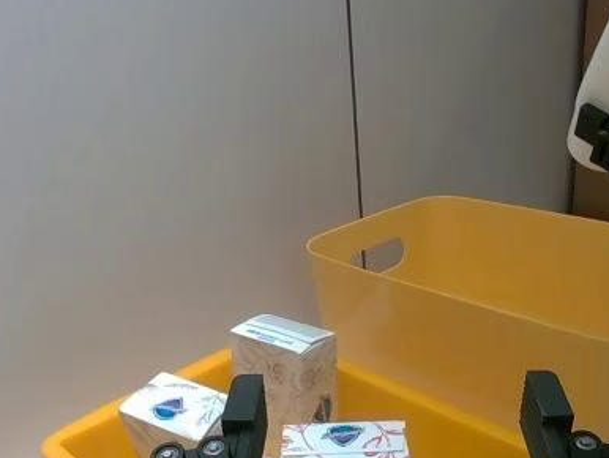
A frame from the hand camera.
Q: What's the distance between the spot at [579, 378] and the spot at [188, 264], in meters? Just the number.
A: 0.299
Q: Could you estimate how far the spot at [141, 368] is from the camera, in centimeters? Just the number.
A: 48.4
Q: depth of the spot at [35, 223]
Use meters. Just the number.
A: 0.415
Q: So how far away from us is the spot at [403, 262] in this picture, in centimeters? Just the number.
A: 61.3
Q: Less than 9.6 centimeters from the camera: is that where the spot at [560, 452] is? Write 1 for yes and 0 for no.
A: 0
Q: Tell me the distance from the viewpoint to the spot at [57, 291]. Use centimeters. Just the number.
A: 43.2
